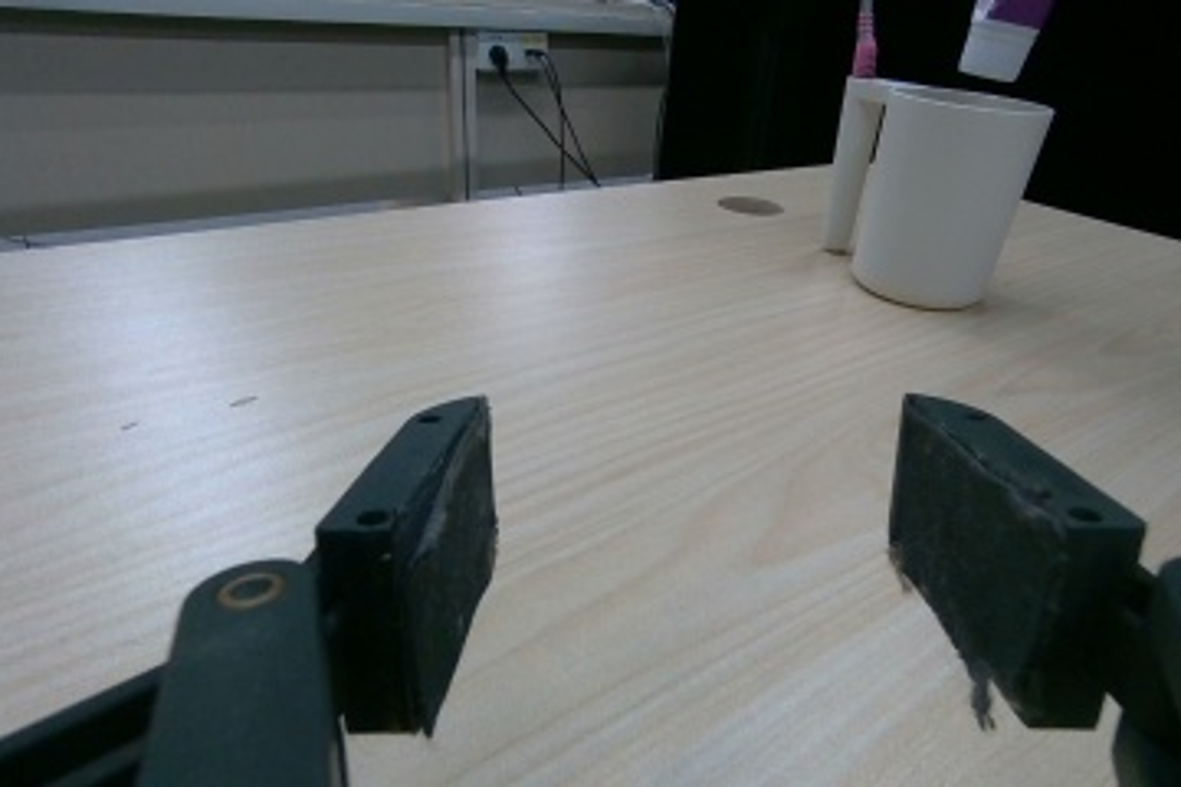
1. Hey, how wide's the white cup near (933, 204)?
10.0 cm
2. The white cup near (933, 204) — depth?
33.3 cm
